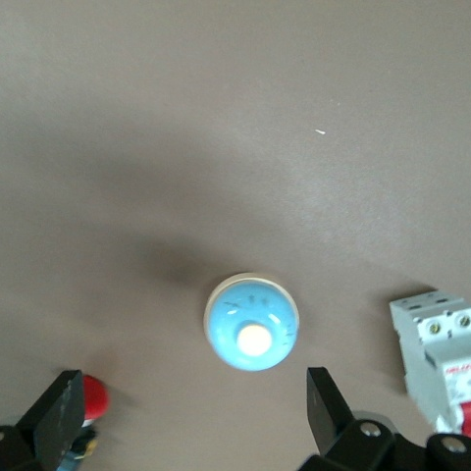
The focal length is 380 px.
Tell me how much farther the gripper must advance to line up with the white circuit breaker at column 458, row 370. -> Approximately 0.039 meters.
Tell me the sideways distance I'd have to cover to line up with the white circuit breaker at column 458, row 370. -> Probably 0.142 meters to the right.
